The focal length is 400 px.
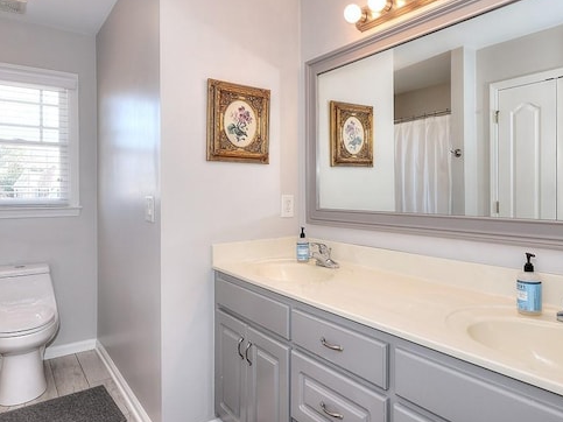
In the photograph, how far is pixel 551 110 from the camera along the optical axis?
3.95ft

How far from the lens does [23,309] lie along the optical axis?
2.73 meters

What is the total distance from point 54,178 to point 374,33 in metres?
2.53

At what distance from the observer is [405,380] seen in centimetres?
106

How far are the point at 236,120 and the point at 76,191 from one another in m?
1.70

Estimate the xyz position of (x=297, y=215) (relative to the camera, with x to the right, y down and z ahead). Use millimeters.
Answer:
(101, 22, 2358)

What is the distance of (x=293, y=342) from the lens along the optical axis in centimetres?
151

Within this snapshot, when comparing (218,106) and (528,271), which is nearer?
(528,271)

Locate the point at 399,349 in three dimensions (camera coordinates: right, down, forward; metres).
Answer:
(0.32, 0.38, 1.08)

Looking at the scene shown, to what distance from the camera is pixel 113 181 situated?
272 cm

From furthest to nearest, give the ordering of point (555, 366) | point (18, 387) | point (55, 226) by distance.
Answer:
point (55, 226) → point (18, 387) → point (555, 366)

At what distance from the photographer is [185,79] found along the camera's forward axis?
6.41ft

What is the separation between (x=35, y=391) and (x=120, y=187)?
4.30ft

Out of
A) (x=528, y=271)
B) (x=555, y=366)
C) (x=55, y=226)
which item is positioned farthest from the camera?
(x=55, y=226)

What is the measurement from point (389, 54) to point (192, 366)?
1794 millimetres

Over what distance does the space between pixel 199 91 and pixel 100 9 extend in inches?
49.9

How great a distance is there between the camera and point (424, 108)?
1656 millimetres

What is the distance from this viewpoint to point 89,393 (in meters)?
2.59

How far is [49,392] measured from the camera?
103 inches

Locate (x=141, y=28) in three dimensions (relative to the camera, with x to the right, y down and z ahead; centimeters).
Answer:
(-73, -96, 212)

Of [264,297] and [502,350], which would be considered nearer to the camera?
[502,350]

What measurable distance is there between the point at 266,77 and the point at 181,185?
2.53 feet
